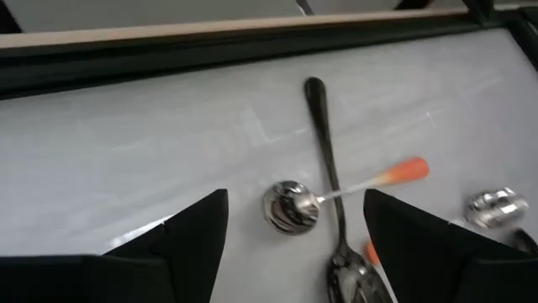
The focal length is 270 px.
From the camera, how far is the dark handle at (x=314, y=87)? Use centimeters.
22.4
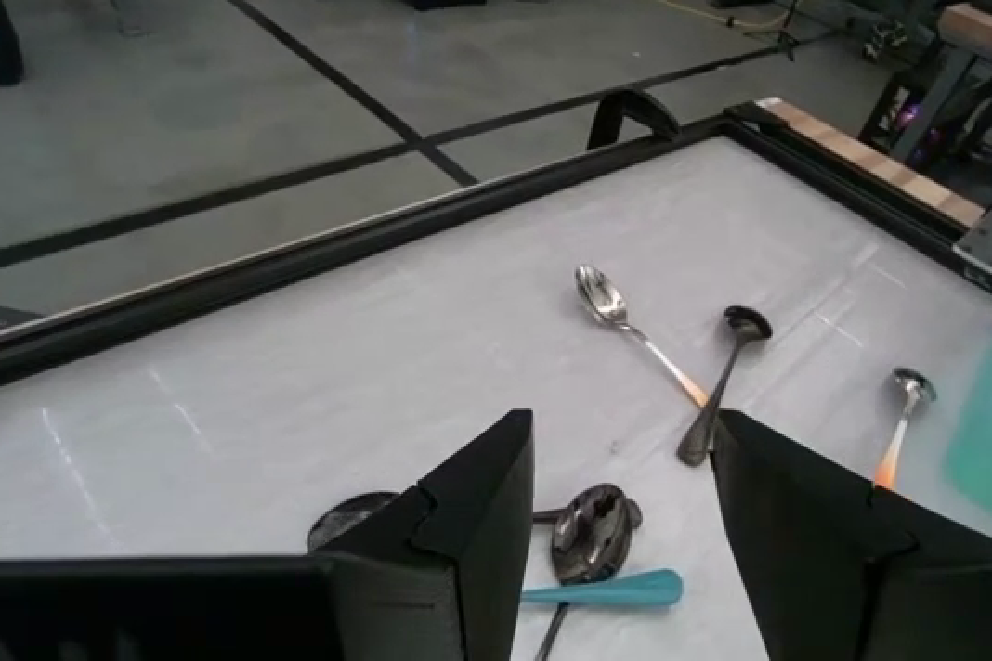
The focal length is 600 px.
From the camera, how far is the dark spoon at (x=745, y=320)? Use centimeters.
46.1
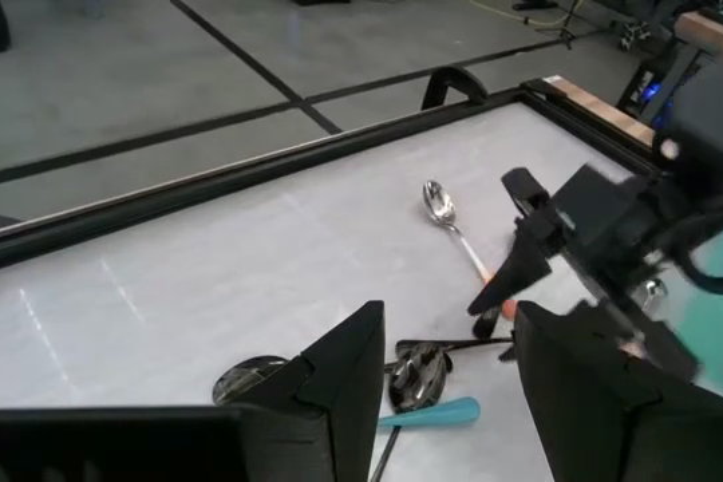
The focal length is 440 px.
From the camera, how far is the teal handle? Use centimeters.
30.1
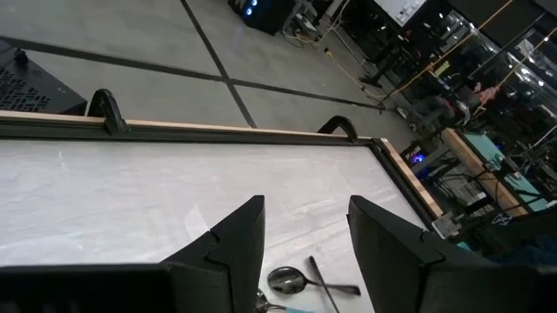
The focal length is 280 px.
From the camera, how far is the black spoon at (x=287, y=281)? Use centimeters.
39.2
